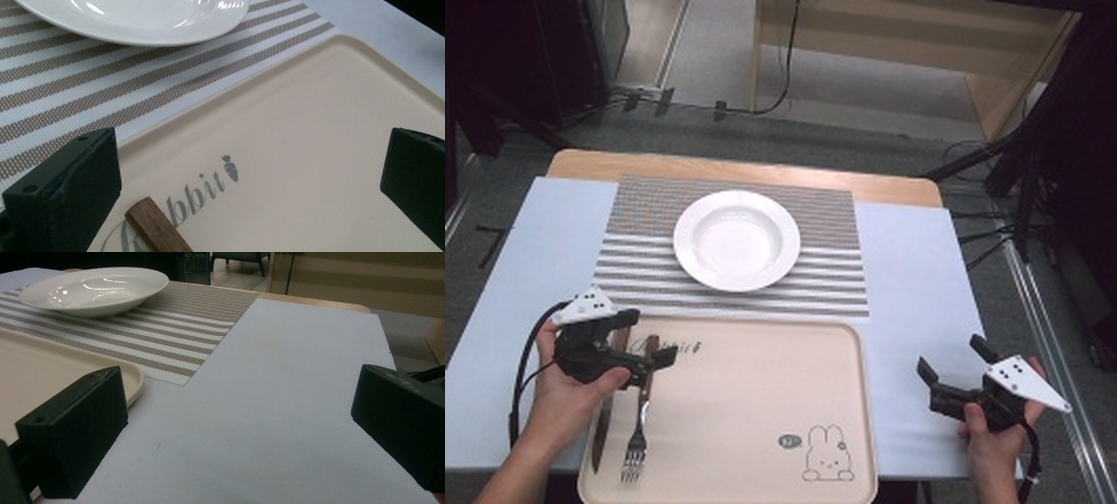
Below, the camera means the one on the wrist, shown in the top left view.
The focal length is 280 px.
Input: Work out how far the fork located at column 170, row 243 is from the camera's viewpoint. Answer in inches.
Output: 5.4 in
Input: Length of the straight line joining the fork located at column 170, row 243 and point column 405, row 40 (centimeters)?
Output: 43.9 cm
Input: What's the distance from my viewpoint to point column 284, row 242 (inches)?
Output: 6.6 in
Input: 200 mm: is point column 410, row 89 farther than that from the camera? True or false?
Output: True
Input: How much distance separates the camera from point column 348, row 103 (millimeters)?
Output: 274 mm
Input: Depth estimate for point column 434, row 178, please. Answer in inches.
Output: 3.1 in
